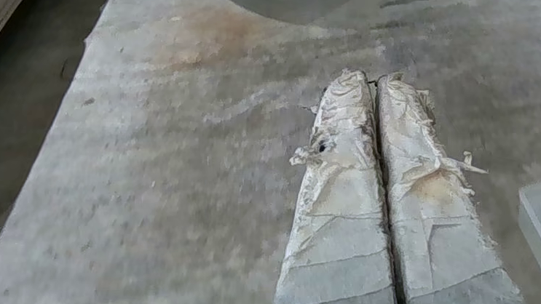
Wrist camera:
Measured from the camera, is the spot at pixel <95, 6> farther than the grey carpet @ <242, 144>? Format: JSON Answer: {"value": true}
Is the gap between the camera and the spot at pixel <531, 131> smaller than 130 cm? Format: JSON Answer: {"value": true}
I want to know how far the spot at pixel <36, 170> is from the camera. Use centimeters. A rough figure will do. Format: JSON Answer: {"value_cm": 104}
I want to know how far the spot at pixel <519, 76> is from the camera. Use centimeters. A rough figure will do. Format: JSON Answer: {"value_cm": 92}
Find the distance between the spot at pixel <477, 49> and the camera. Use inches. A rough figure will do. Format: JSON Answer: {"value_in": 39}
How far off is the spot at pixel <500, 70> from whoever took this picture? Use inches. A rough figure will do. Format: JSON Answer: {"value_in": 37}
